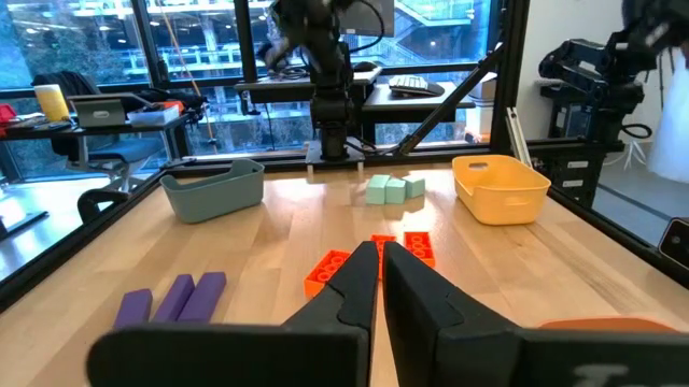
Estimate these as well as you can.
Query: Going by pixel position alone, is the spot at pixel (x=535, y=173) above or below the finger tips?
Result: In the image, the spot at pixel (x=535, y=173) is above the finger tips.
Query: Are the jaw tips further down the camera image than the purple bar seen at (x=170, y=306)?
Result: No.
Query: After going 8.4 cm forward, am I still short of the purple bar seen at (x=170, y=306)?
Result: Yes.
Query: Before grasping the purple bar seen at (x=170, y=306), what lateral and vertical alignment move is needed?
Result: Shift it 18.2 cm to the left and 15.9 cm down.
